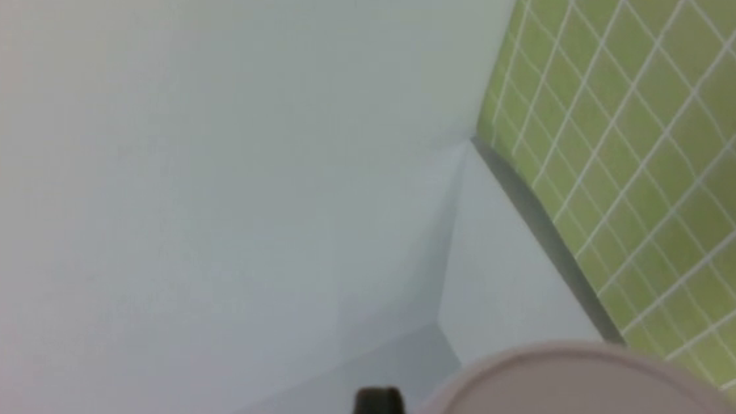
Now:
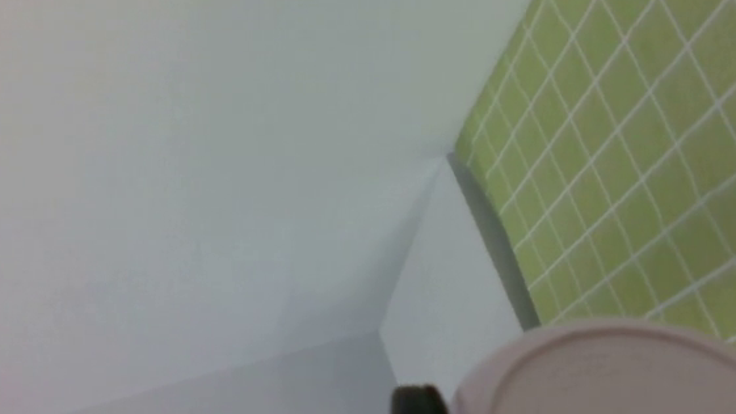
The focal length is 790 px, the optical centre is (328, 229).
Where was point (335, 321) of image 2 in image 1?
[390, 320]
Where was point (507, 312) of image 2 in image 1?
[557, 285]
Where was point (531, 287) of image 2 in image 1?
[578, 256]
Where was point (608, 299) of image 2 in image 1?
[655, 256]
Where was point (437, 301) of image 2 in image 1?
[487, 285]
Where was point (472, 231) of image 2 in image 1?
[509, 209]
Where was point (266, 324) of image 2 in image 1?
[323, 334]
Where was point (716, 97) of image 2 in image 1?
[725, 39]
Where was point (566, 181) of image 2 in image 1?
[591, 146]
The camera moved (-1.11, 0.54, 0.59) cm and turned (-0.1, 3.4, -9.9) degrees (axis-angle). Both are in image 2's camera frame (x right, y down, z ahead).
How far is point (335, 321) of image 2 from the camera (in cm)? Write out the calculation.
In image 1: (390, 320)
Lens distortion: small
Corrected for the turn = (390, 320) rotated by (0.1, -3.4, 9.9) degrees = (327, 324)
Disparity in x = 327 - 335 = -8 px, too small to triangulate
Depth by eye: about 124.7 cm
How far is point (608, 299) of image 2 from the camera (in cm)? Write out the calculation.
In image 1: (655, 256)
Lens distortion: small
Corrected for the turn = (655, 256) rotated by (0.1, -3.4, 9.9) degrees = (592, 305)
Disparity in x = 592 - 608 = -16 px
Pixels from centre = 592 - 328 = 264 px
Depth = (focal length * move right - pixels from centre * move ahead) / disparity = (790 * (-1.11) - 264 * 0.59) / (-16) = (-876.9 - 155.76) / (-16) = -1032.66 / (-16) = 64.5 cm
